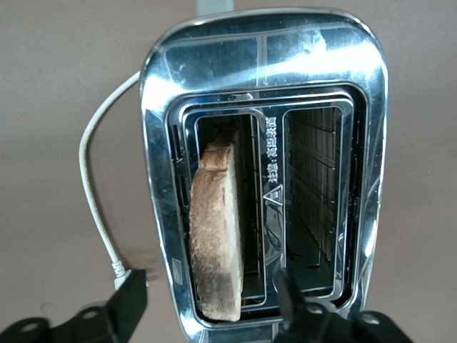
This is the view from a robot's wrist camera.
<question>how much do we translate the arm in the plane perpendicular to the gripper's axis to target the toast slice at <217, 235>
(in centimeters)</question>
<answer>0.4 centimeters right, 3.4 centimeters up</answer>
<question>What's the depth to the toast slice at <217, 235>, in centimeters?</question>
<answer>13.9 centimeters</answer>
